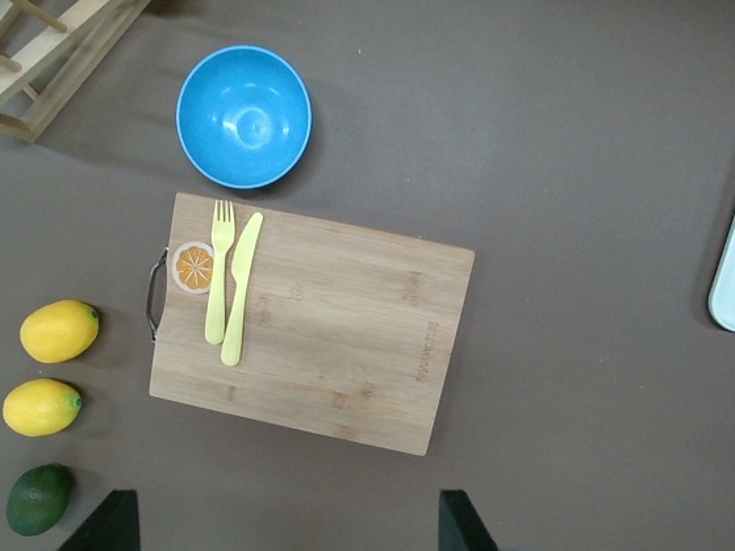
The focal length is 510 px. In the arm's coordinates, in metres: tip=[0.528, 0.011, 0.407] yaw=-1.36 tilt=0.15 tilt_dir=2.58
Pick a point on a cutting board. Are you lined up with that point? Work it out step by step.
Cutting board: at (354, 308)
Spot straight below the gripper: (350, 294)
Error right in the image ≈ 0.004 m
Error up in the image ≈ -0.015 m
Image right, in the arm's axes = (cos(yaw), sin(yaw)) = (cos(-1.36), sin(-1.36)) = (0.209, -0.978)
Image up, in the arm's axes = (-sin(yaw), cos(yaw)) = (0.978, 0.209)
Move = error right × image right + error up × image up = 0.004 × (0.209, -0.978) + (-0.015) × (0.978, 0.209) = (-0.014, -0.007) m
Target = tip + move = (0.528, 0.011) + (-0.014, -0.007) = (0.514, 0.004) m
Distance to move = √((-0.014)² + (-0.007)²) = 0.016 m
Lined up (within 0.02 m)? 0.016 < 0.02, so yes
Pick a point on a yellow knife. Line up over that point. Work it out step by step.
Yellow knife: at (243, 255)
Spot straight below the gripper: (350, 294)
Error right in the image ≈ -0.114 m
Error up in the image ≈ 0.044 m
Image right, in the arm's axes = (cos(yaw), sin(yaw)) = (cos(-1.36), sin(-1.36)) = (0.209, -0.978)
Image up, in the arm's axes = (-sin(yaw), cos(yaw)) = (0.978, 0.209)
Move = error right × image right + error up × image up = -0.114 × (0.209, -0.978) + 0.044 × (0.978, 0.209) = (0.019, 0.121) m
Target = tip + move = (0.528, 0.011) + (0.019, 0.121) = (0.547, 0.132) m
Distance to move = √(0.019² + 0.121²) = 0.122 m
Already lined up (within 0.02 m)? 0.122 ≥ 0.02, so no
